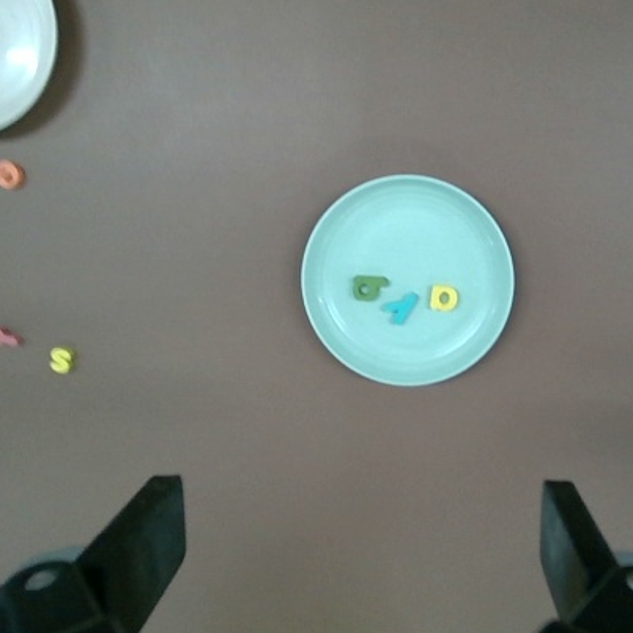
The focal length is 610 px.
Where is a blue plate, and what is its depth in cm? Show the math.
Position in the image: (407, 257)
Edge pixels: (333, 205), (483, 355)
Size in pixels = √((483 - 333)² + (355 - 205)²) = 212 px
Actual size ≈ 20.0 cm
Depth = focal length × actual size / size in pixels = 610 × 20.0 / 212 = 57.5 cm
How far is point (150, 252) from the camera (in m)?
0.611
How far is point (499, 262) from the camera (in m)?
0.570
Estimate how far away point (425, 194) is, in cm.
57.2
